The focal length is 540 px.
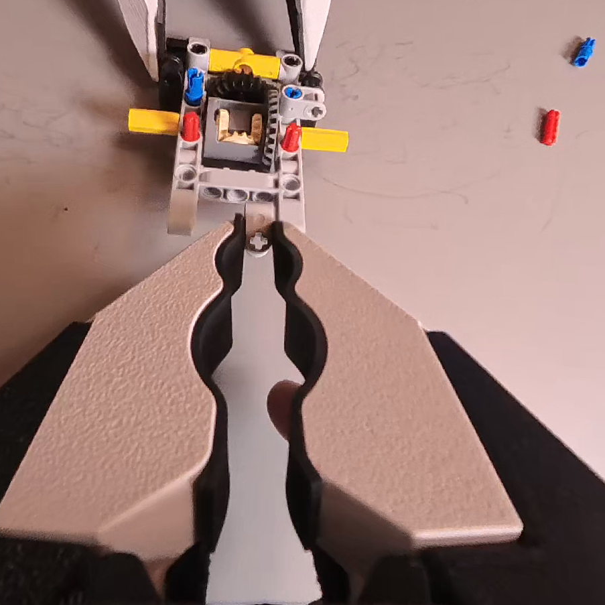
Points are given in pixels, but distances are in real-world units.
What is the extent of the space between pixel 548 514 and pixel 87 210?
0.518 ft

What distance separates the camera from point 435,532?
0.066m

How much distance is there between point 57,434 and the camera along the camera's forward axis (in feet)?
0.242

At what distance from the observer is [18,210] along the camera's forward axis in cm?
17.0

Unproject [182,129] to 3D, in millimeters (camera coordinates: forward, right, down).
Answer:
(159, -38, -53)

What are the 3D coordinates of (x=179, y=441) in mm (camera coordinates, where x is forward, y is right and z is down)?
(74, -18, 19)

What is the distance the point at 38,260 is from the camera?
16.7 centimetres

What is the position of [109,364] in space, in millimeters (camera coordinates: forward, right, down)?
(85, -32, 10)

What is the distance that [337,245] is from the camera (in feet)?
0.628

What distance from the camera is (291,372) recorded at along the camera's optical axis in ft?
0.579

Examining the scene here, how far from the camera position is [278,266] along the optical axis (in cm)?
12.9

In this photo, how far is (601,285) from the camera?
0.210m

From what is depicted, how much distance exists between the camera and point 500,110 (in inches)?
8.76
